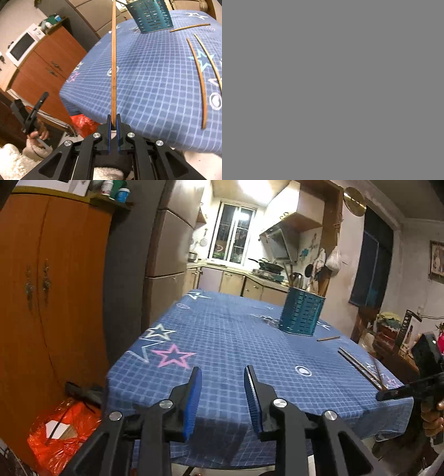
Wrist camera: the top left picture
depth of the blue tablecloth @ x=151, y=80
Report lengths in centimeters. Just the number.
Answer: 17.0
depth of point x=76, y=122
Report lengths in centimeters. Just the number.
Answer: 84.8
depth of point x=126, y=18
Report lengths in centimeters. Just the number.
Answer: 129.6
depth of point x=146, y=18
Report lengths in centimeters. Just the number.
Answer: 24.2
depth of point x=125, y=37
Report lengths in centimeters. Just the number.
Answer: 37.0
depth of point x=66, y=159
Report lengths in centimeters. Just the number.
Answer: 4.5
